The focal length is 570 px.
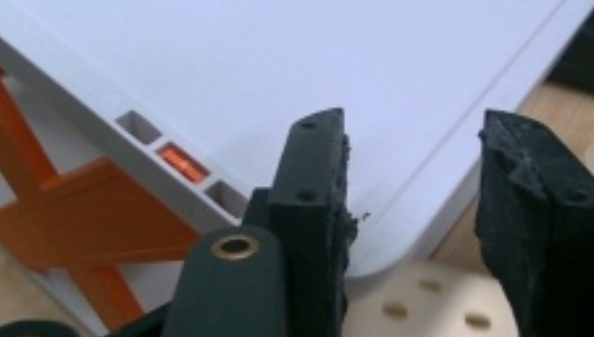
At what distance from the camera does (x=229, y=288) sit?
2.68 inches

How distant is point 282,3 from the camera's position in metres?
0.167

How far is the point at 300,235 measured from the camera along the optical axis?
7.9 centimetres

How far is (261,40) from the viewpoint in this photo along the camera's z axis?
0.155 m

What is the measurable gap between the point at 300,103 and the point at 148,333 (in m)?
0.079

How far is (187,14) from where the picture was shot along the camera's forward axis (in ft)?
0.516

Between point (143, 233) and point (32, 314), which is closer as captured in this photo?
point (143, 233)

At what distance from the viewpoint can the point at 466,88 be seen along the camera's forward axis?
155 mm

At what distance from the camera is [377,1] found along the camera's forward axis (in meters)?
0.174

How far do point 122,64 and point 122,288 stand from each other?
0.095m

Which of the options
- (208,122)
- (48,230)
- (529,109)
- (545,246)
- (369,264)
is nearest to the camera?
(545,246)

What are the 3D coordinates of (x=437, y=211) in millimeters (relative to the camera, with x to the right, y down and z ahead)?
(32, 10, 127)

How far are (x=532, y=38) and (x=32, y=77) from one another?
0.142m

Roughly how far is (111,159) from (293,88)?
0.151 ft

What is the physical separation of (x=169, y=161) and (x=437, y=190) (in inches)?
2.36

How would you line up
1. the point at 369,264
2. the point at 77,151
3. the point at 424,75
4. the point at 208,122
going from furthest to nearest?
the point at 77,151
the point at 424,75
the point at 208,122
the point at 369,264

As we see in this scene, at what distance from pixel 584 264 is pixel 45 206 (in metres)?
0.168

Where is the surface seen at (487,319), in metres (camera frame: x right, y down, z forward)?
(0.070, 0.055, 0.205)

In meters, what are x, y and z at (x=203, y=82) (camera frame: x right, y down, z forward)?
(-0.022, -0.021, 0.142)

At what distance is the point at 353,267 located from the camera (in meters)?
0.101

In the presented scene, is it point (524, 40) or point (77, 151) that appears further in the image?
point (77, 151)

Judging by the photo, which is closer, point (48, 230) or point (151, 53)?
point (151, 53)

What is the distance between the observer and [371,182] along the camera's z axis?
5.07 inches
